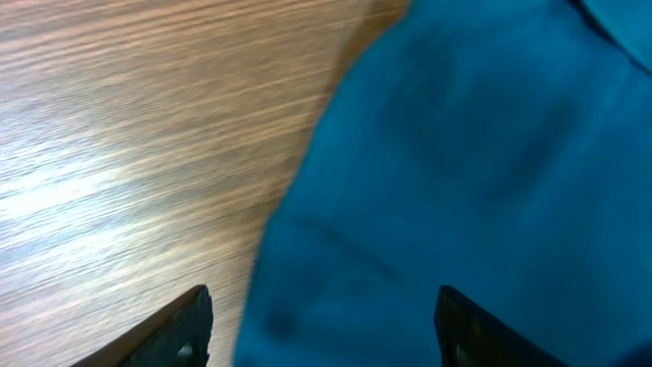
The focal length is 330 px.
### Could you tell me how far to the left or right the blue cloth at pixel (x=472, y=188) is from the fingers?
right by 6.4cm

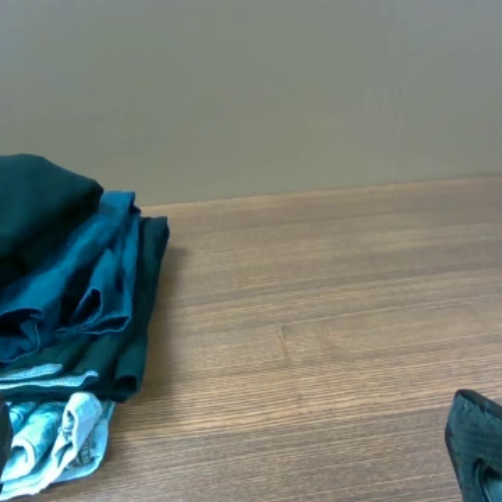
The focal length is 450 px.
### Could you tell me how far to the left or right the blue cloth at pixel (x=71, y=299) is from the fingers?
left by 10.8cm

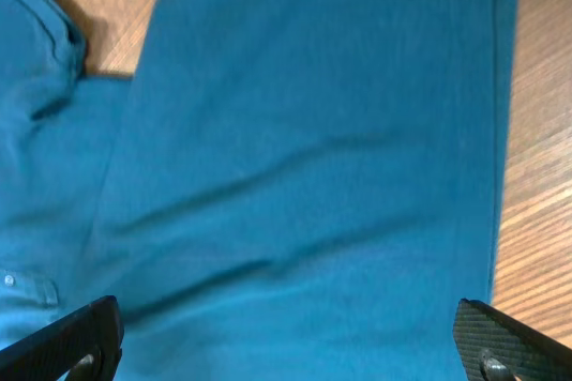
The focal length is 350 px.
### Could you tell me how far to the left or right the blue cloth at pixel (x=273, y=203) is from the fingers?
left by 2.0cm

